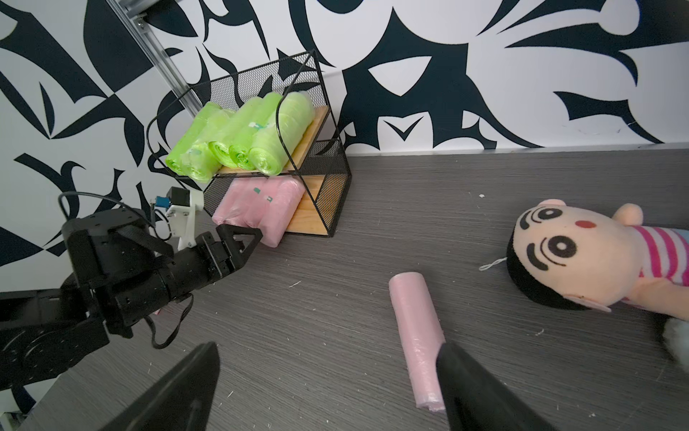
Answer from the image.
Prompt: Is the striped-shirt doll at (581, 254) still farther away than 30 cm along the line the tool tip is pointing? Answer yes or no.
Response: no

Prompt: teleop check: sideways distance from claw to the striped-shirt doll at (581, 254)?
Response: right by 24.0 cm

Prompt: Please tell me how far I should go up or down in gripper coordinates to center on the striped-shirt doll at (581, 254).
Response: down by 4.6 cm

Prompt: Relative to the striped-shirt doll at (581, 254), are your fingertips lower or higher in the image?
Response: lower

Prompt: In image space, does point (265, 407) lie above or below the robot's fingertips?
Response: below

